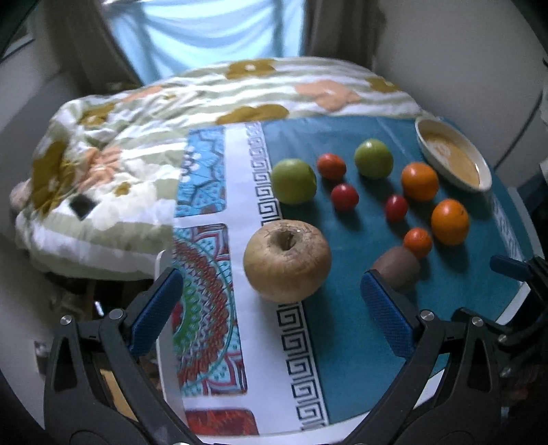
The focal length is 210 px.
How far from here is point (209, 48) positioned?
1080 millimetres

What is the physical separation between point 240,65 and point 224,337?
1.185 metres

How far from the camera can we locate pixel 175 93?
0.790 meters

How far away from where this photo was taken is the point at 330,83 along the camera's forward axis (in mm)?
828

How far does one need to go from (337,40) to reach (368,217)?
4.766 ft

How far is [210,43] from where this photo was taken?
105.4 centimetres

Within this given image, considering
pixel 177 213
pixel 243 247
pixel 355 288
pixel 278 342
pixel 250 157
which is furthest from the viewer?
pixel 250 157

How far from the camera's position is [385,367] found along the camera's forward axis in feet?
0.456

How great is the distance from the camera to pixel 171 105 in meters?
0.744

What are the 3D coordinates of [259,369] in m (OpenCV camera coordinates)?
(-0.013, 0.144, 0.148)

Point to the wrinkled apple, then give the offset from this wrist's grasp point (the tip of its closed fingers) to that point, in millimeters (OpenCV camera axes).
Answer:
(287, 262), offset (10, 3, 16)

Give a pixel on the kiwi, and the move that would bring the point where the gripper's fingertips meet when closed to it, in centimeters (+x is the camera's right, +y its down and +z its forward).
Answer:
(399, 269), offset (11.6, 2.1, 3.4)

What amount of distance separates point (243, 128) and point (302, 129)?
0.328 feet

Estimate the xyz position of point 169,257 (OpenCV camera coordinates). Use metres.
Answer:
(-0.108, 0.050, 0.195)

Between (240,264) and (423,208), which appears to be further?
(423,208)

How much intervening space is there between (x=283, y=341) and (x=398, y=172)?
0.917ft

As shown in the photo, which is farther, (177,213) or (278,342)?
(177,213)

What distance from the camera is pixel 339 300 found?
0.607ft

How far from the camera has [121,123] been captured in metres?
0.691
